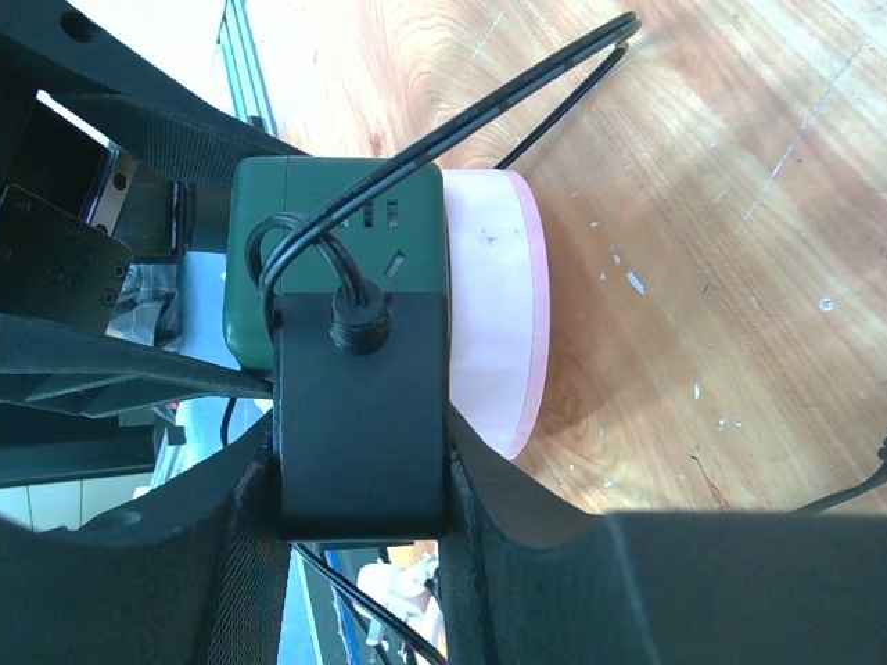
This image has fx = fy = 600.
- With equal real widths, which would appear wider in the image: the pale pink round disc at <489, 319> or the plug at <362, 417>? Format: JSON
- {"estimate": "the plug"}
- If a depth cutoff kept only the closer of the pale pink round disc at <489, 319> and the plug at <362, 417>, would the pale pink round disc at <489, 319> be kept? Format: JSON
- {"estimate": "no"}
